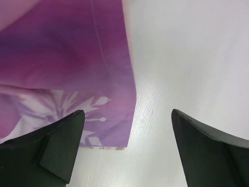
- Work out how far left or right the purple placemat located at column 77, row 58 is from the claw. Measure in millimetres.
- Left by 76 mm
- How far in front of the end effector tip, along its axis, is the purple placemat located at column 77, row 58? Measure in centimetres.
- About 10.6 cm
